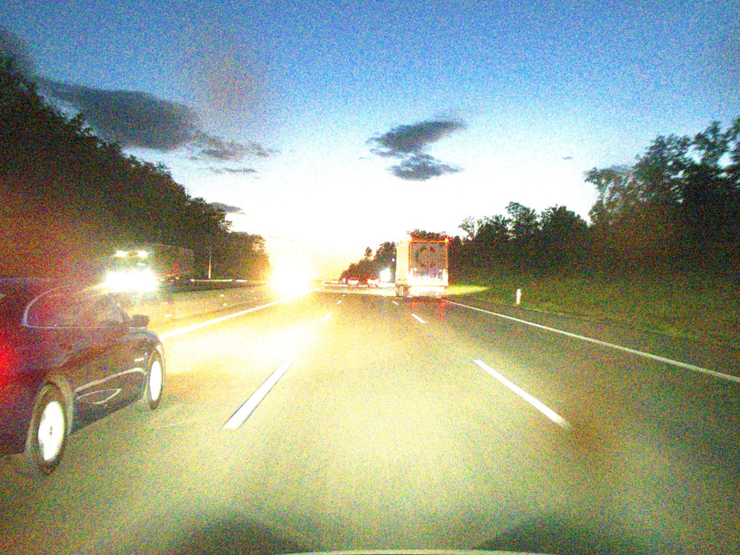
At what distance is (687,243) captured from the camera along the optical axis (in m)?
40.6

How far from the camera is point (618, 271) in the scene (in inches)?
1800

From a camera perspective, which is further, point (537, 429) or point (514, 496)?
point (537, 429)

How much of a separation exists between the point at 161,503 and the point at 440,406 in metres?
4.53

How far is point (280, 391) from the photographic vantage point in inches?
397

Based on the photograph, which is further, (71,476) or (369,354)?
(369,354)

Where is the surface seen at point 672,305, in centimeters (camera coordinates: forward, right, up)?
(3252, 1330, -117)

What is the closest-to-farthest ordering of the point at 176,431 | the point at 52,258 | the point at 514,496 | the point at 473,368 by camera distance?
the point at 514,496 < the point at 176,431 < the point at 473,368 < the point at 52,258

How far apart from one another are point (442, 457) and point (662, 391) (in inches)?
205

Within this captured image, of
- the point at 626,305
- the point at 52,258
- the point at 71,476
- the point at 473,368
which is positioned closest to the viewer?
the point at 71,476

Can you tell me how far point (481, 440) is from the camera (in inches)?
280

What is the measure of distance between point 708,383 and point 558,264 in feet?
162

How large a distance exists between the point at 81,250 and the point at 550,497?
8172cm

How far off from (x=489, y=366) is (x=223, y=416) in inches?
242

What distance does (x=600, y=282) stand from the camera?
44990mm

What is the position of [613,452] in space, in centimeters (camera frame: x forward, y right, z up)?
(674, 221, -151)

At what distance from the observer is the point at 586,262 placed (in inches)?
2099

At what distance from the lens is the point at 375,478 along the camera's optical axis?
568 cm

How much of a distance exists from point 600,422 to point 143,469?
486 cm

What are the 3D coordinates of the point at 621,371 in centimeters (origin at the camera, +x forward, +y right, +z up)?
(1278, 433, -154)

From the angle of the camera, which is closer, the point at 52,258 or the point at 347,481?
the point at 347,481

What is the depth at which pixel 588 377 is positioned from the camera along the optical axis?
12.1m

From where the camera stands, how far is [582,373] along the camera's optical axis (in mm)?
12524
